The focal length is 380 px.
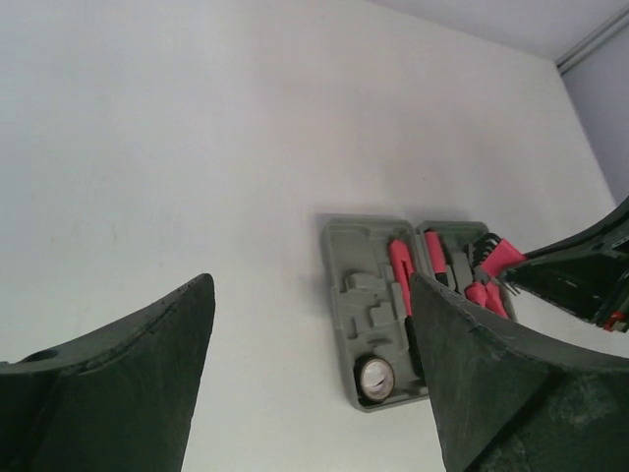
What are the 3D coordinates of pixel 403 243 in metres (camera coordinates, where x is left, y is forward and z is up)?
(-0.106, 0.471, -0.008)

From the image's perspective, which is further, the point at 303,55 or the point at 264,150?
the point at 303,55

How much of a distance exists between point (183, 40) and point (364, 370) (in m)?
0.430

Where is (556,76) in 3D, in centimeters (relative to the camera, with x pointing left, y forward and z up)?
(-52.1, 82.3, 34.9)

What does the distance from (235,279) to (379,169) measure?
249 millimetres

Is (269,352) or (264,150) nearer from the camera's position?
(269,352)

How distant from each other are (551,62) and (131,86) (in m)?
0.869

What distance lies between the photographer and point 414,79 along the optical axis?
0.614 meters

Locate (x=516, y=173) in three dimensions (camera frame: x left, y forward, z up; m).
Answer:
(-0.333, 0.636, 0.106)

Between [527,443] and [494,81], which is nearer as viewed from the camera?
[527,443]

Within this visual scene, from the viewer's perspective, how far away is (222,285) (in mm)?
373

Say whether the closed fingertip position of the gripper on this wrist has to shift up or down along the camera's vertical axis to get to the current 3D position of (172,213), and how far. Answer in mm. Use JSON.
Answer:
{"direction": "up", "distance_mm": 41}

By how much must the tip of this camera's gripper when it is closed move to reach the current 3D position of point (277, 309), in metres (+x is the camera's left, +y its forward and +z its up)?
(0.038, 0.238, -0.055)

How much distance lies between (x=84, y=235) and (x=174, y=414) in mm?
291

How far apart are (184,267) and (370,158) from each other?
281 mm

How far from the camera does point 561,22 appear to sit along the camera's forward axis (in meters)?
0.764

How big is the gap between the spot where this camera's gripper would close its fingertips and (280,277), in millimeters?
255

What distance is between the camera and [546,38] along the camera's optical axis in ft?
2.631

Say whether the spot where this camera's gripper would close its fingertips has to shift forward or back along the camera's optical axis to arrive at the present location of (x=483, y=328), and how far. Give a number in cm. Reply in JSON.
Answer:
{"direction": "back", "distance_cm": 5.9}

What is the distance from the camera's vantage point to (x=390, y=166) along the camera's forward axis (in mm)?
523

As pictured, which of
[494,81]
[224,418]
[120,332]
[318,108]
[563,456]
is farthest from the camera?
[494,81]

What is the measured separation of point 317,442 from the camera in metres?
0.358

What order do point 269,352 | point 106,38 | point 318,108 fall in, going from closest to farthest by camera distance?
point 269,352
point 106,38
point 318,108

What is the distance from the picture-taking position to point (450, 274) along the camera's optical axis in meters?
0.471

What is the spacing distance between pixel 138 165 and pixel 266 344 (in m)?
0.219

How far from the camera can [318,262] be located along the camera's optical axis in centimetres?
42.5

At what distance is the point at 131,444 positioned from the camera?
0.082 m
